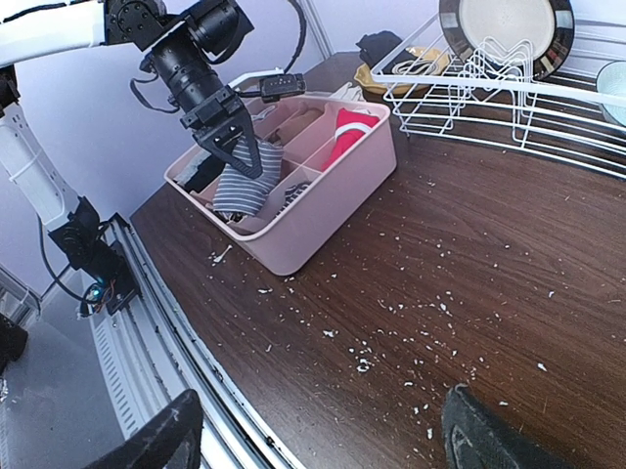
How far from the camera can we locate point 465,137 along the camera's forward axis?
16.40 inches

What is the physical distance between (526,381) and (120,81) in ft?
2.702

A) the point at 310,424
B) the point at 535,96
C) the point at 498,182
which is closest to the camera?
the point at 310,424

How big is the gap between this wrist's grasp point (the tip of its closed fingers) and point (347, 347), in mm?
207

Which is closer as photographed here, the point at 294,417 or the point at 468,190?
the point at 294,417

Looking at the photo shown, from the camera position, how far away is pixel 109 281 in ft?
1.579

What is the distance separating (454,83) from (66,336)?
70.9 cm

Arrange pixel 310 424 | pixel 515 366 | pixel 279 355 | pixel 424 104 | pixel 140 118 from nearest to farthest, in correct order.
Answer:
pixel 515 366
pixel 310 424
pixel 279 355
pixel 424 104
pixel 140 118

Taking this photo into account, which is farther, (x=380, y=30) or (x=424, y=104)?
(x=380, y=30)

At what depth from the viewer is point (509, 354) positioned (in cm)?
22.8

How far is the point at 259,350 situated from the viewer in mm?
323

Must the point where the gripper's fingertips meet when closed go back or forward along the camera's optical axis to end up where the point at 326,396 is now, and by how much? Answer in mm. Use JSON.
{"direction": "forward", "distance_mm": 174}

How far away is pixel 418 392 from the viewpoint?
0.240 m

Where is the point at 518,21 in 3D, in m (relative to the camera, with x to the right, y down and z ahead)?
(0.312, -0.328, 0.377)

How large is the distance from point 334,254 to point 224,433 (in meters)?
0.223

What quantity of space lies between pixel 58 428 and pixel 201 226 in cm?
40.5

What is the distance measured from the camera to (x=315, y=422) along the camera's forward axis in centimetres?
25.2

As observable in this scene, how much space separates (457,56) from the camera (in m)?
0.480

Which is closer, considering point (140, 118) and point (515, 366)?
point (515, 366)

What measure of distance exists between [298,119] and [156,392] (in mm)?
403

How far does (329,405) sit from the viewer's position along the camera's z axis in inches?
10.22

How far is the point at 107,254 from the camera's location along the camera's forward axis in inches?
18.90

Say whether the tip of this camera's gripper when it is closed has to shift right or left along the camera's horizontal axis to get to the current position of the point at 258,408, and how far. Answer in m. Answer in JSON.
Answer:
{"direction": "left", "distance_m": 0.057}

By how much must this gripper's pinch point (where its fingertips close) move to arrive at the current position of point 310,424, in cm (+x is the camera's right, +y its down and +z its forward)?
(-0.8, 11.0, 16.0)

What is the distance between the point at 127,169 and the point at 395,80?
1.993 feet

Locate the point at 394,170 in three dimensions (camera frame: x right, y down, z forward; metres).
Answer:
(0.101, -0.081, 0.425)

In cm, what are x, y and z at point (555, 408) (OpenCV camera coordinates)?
(18.0, 13.4, 18.3)
